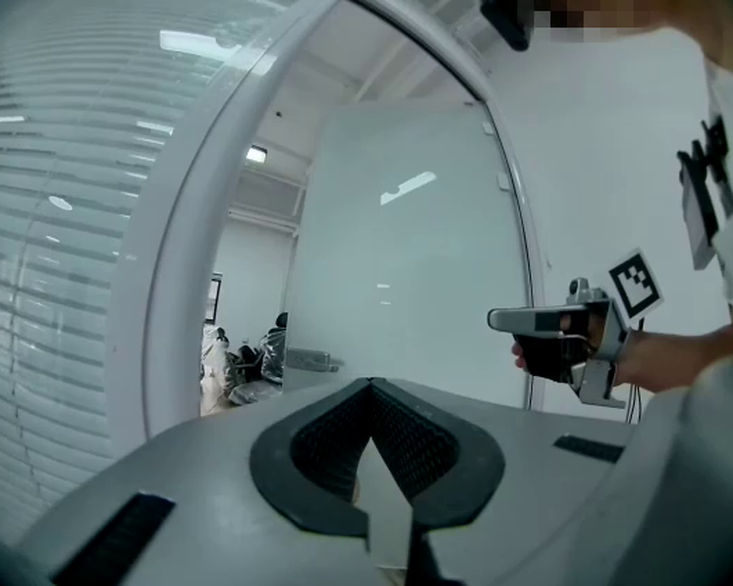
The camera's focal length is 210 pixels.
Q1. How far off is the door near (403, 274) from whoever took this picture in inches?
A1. 28.4

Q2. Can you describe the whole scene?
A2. A grey gripper with dark, pointed fingers fills the bottom of the view, facing a doorway with a pale glass door. Horizontal blinds are on the left, and on the right a person's hand is in a metal and black device with a square black-and-white marker. Through the doorway there is another white room with some dark seating that looks wrapped in clear plastic.

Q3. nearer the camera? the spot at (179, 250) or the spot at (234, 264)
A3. spot at (179, 250)

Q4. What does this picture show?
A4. A gripper's camera looks toward an open, pale glass door in a white room, with a person's arm holding a device on the right.

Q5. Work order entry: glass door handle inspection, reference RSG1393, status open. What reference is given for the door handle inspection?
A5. RSG1393

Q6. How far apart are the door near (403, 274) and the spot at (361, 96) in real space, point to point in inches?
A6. 89.3

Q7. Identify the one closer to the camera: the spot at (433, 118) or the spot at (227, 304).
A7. spot at (433, 118)

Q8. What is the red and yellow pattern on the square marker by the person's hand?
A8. The marker's pattern is black and white.

